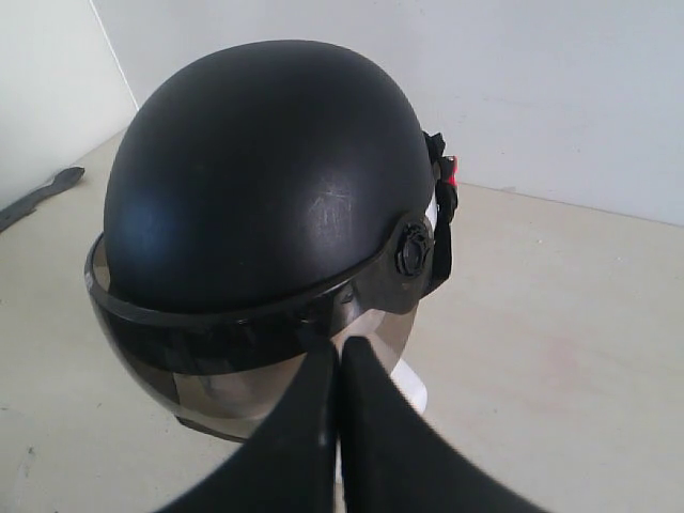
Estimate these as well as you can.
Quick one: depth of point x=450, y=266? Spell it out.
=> Thirty-eight centimetres
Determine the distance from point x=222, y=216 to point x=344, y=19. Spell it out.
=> Fifty-nine centimetres
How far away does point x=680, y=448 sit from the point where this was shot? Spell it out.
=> Forty-nine centimetres
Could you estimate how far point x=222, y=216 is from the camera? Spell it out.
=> Twenty-seven centimetres
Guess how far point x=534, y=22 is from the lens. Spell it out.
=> Sixty-four centimetres
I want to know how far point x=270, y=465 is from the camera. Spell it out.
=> Seven centimetres
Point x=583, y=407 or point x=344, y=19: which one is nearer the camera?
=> Point x=583, y=407
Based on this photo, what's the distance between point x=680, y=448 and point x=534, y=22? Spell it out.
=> Forty-eight centimetres
